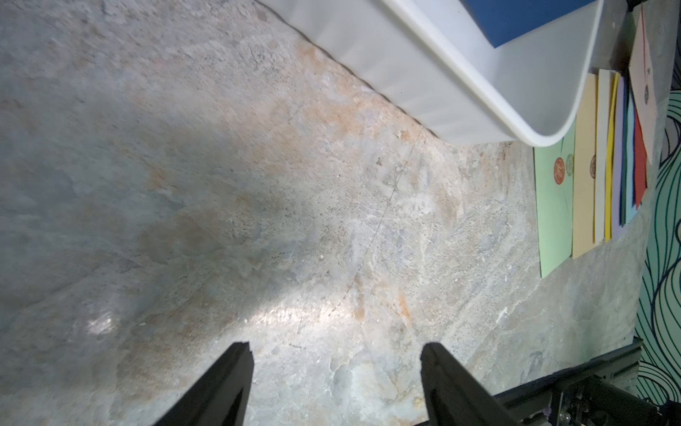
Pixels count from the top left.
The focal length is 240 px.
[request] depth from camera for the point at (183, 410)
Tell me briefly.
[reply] About 6.2 centimetres.
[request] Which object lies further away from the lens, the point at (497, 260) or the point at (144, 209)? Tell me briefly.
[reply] It's the point at (497, 260).
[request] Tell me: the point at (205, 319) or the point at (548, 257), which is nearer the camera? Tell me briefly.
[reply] the point at (205, 319)
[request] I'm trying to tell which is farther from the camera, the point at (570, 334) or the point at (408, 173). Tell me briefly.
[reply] That would be the point at (570, 334).
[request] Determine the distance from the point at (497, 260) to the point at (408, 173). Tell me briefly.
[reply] About 14.3 centimetres.
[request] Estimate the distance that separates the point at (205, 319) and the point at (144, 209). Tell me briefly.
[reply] The distance is about 5.8 centimetres.
